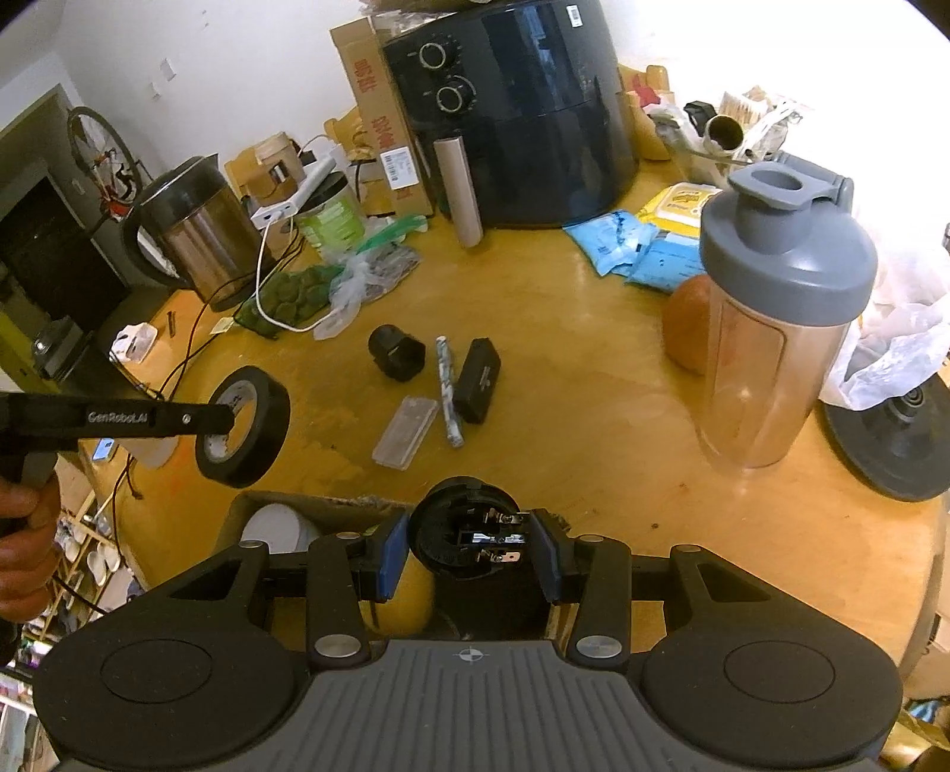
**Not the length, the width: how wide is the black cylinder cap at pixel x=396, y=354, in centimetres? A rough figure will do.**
4 centimetres wide.

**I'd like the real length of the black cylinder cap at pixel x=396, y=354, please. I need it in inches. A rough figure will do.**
around 2 inches

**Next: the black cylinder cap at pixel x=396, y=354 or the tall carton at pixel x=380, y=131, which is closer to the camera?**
Going with the black cylinder cap.

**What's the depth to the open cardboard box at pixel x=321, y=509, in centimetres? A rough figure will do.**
About 27 centimetres from the camera.

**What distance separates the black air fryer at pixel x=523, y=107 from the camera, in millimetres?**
I'd say 383 millimetres.

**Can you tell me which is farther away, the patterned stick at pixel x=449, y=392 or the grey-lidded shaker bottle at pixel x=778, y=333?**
It would be the patterned stick.

